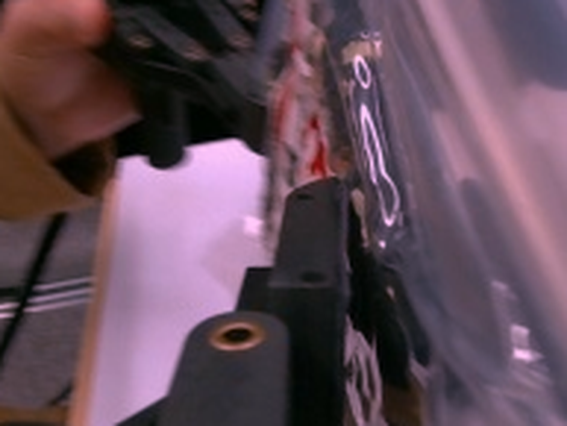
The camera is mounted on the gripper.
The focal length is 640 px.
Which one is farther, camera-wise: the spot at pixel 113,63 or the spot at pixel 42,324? the spot at pixel 42,324
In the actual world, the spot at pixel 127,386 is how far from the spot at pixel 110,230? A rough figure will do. 16 cm
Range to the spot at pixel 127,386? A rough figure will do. 38 cm
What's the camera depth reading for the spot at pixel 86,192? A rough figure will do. 39 cm
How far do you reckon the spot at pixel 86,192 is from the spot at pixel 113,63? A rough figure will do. 14 cm
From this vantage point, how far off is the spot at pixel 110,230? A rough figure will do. 51 cm
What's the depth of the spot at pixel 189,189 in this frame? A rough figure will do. 54 cm
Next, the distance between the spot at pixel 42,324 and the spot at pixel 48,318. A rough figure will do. 2 cm
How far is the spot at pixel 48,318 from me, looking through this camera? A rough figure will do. 144 cm
